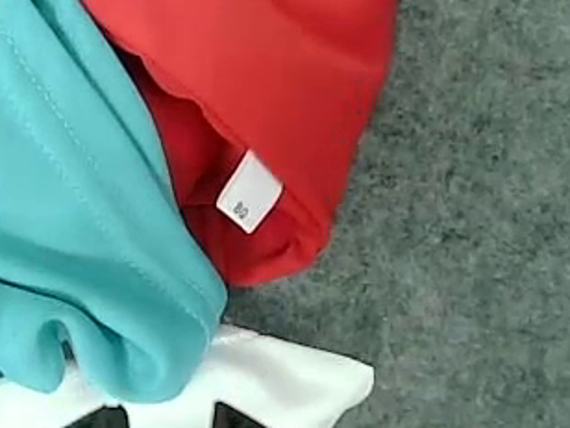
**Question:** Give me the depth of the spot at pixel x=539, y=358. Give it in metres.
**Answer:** ~0.235 m

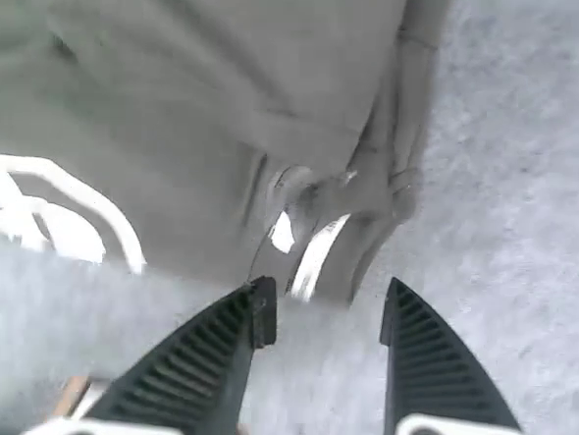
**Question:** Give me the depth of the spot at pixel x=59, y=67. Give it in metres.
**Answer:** ~0.189 m

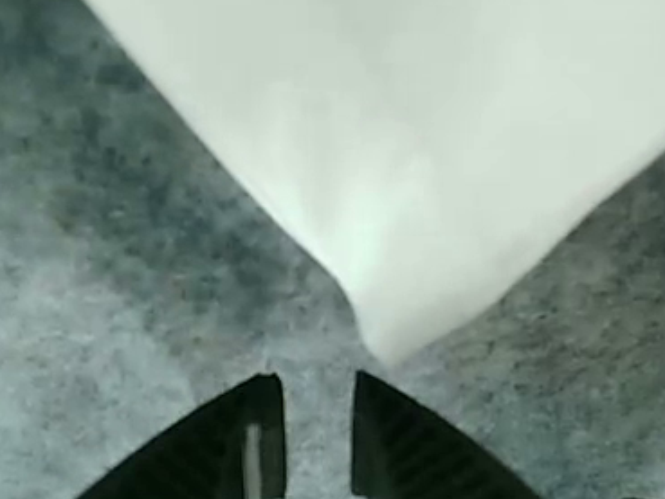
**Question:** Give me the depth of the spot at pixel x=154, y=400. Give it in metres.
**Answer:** ~0.128 m

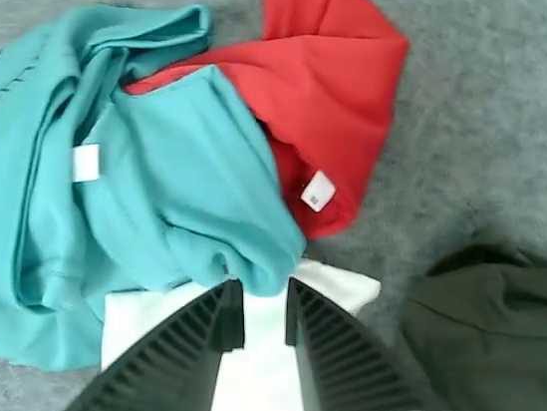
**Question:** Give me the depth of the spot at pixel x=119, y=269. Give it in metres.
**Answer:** ~0.178 m

